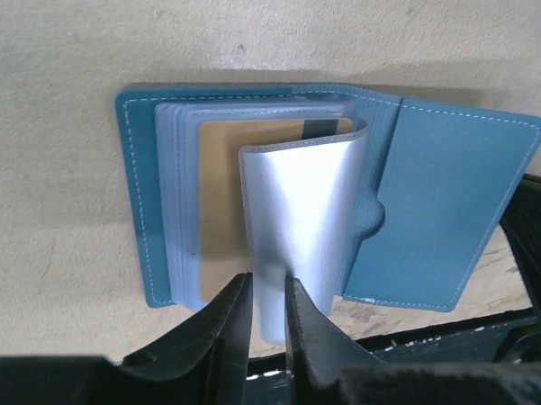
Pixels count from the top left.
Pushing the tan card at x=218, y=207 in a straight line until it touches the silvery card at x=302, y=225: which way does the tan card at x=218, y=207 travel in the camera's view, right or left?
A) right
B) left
A
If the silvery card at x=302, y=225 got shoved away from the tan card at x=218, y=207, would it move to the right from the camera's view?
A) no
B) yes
B
